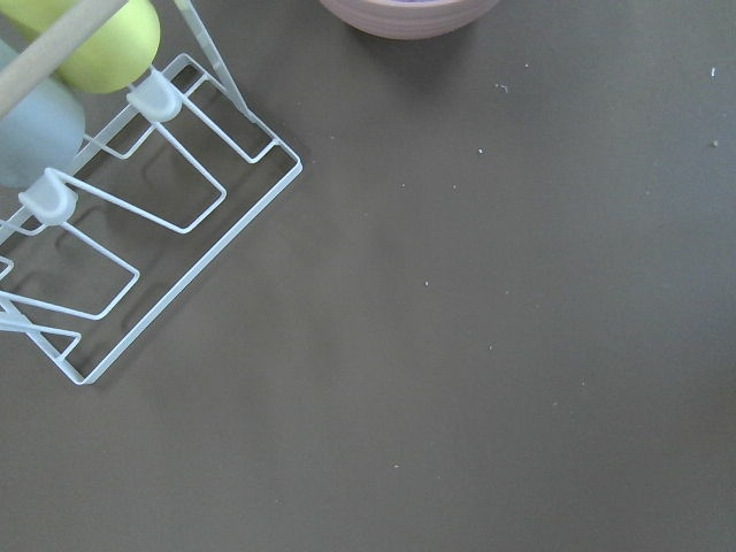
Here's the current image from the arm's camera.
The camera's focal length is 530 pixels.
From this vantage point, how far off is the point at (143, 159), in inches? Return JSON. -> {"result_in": 16.3}
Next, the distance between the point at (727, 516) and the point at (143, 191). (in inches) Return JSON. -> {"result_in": 19.0}
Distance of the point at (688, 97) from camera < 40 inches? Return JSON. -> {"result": true}
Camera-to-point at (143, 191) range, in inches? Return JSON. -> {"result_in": 16.1}
